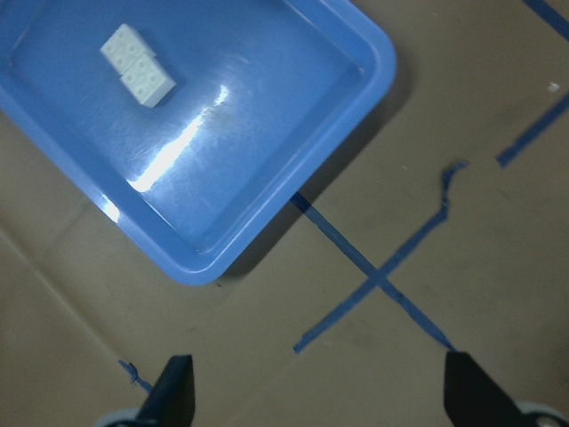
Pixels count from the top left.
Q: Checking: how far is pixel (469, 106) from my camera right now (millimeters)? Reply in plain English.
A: The distance from the camera to pixel (469, 106) is 348 millimeters.
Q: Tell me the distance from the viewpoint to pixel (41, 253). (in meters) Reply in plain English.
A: Measured from the camera, pixel (41, 253) is 0.432 meters away.
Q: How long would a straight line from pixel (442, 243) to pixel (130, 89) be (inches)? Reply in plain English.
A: The straight-line distance between pixel (442, 243) and pixel (130, 89) is 12.4 inches.
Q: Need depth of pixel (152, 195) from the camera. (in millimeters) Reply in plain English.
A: The range from the camera to pixel (152, 195) is 403 millimeters.
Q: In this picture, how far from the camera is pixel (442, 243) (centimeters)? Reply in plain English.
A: Along the camera's viewing axis, pixel (442, 243) is 36.7 centimeters out.
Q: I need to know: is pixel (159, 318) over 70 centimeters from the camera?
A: no
